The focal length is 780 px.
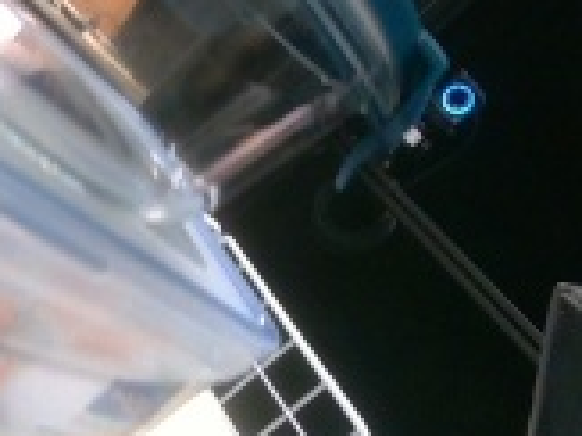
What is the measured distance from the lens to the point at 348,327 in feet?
4.583

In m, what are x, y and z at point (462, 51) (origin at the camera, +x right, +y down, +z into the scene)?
(0.292, -0.290, 1.475)

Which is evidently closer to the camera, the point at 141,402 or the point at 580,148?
the point at 141,402

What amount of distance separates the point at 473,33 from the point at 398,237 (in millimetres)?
385

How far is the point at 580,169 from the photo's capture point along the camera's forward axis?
4.379 ft

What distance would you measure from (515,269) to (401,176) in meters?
0.271

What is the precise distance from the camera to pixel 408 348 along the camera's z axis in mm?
1335

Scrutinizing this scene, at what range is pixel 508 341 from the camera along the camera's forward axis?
1.269 metres

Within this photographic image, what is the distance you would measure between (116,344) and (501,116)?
1.318 metres

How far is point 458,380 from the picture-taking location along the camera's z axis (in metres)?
1.281

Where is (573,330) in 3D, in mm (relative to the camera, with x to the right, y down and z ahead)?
(32, 13, 97)

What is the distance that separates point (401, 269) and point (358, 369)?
187mm

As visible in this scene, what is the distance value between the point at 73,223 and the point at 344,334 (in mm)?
1271

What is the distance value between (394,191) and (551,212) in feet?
0.837

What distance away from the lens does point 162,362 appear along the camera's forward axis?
0.617 feet

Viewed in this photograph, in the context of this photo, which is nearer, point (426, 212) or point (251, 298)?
point (251, 298)

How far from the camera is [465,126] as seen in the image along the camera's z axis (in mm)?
1435

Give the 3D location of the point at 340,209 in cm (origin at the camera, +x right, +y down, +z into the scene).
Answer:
(8.5, -1.4, 147.5)

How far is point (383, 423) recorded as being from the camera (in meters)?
1.309

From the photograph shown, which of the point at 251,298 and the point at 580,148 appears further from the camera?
the point at 580,148

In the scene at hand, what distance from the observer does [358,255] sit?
4.700 feet
